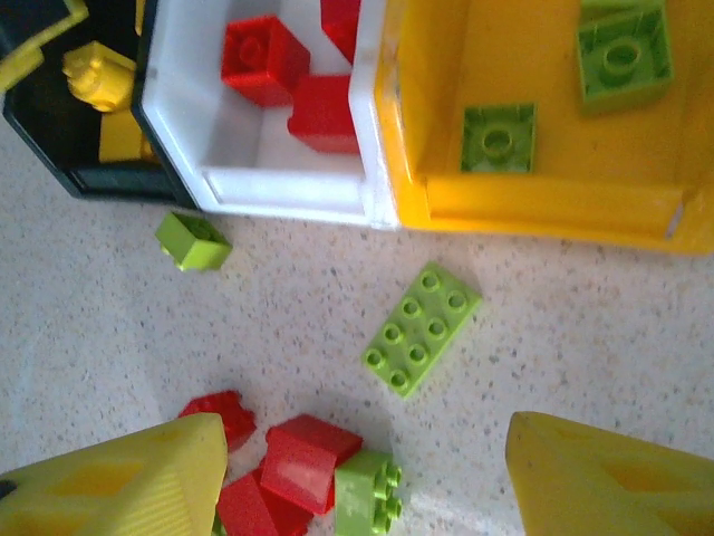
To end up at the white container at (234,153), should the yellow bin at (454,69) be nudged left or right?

left

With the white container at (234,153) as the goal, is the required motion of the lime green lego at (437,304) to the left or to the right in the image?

left

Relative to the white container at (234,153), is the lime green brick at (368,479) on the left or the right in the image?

right

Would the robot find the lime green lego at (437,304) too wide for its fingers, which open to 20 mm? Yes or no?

Yes

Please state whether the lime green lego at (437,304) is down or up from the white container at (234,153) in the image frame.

down

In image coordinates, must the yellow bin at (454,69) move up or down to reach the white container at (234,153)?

down

